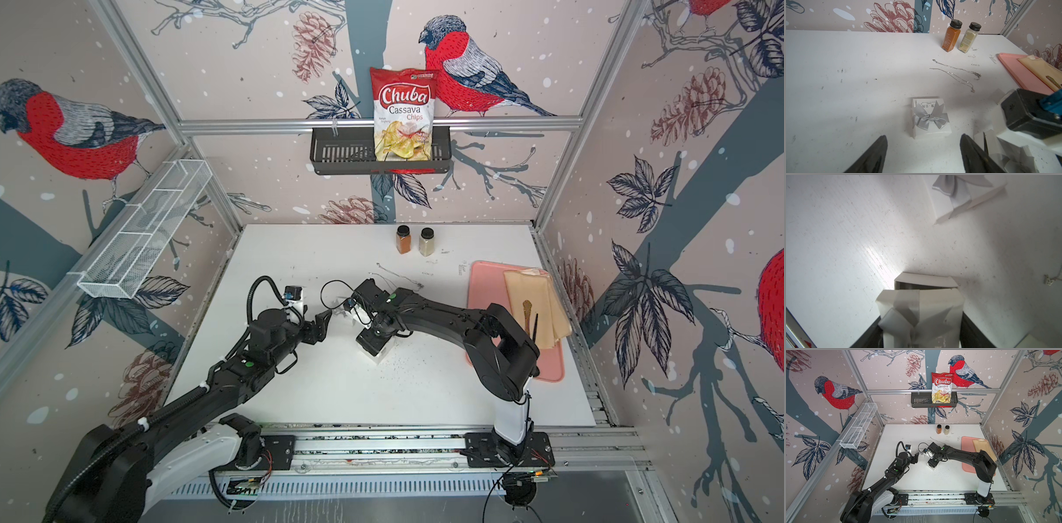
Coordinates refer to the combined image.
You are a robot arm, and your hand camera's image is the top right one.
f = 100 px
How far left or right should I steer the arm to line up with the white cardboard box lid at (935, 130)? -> 2 centimetres to the right.
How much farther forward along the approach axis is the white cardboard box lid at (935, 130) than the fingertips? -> 7 centimetres.
